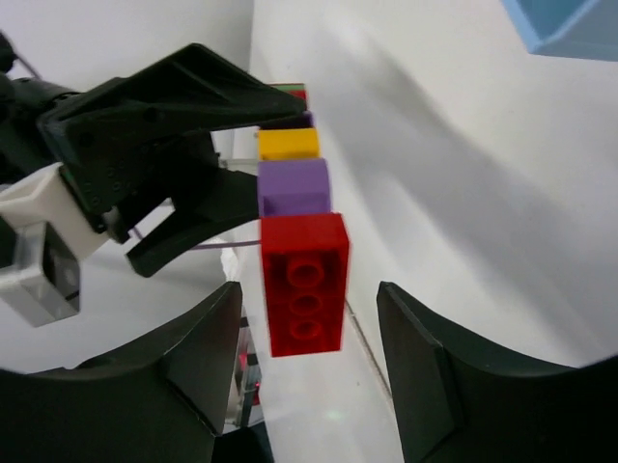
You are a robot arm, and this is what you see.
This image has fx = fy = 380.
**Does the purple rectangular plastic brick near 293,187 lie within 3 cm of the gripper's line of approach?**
yes

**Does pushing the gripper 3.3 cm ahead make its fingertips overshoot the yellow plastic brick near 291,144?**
no

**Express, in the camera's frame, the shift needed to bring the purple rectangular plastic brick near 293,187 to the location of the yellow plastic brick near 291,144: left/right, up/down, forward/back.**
0.3 cm left, 2.6 cm up, 2.9 cm forward

